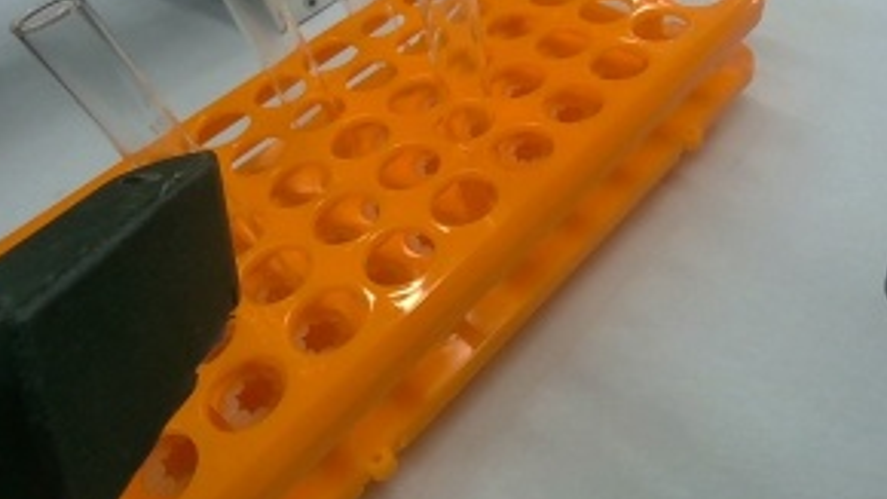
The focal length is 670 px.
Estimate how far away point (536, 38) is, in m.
0.218
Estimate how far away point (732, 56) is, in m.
0.229
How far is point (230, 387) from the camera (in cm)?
14.8
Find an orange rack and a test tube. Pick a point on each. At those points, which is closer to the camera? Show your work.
Orange rack: pixel (426, 203), depth ≈ 17.4 cm
Test tube: pixel (62, 32), depth ≈ 13.3 cm
Depths: 13.3 < 17.4
Closer: test tube
